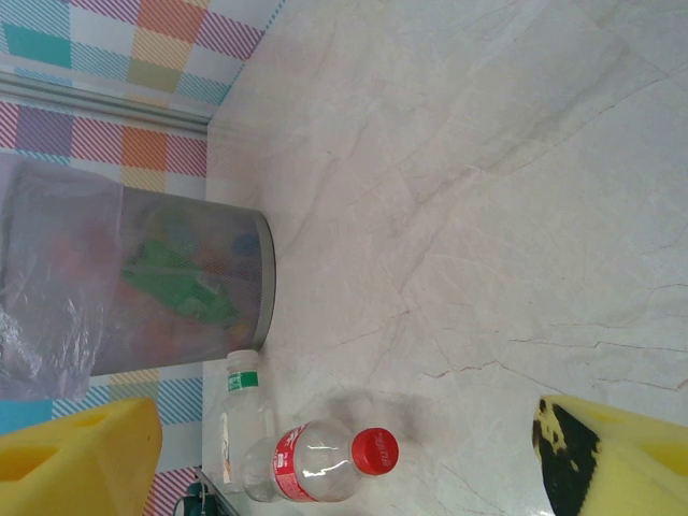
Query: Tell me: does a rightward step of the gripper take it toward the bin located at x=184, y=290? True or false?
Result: false
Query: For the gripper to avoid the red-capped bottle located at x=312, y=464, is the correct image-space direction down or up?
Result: up
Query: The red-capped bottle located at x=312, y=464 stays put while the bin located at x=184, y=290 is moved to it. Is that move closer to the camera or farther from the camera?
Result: closer
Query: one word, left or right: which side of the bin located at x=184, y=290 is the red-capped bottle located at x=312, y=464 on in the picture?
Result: right
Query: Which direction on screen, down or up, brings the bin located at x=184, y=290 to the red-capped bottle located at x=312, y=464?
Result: down
